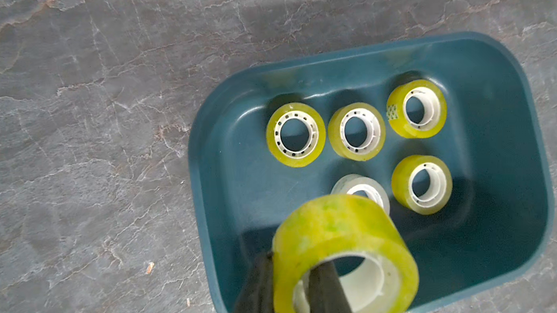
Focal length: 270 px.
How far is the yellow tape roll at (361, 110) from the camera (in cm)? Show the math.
Real span ≈ 4.6 cm
Edge pixels: (345, 106), (368, 159)
Span in pixels = √((368 - 345)² + (159 - 106)²) = 58 px
Distance = focal length · real span / span in pixels = 270 · 4.6 / 58 = 21.4 cm
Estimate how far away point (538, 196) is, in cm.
20.5
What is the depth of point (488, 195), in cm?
24.3
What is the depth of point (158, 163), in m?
0.216
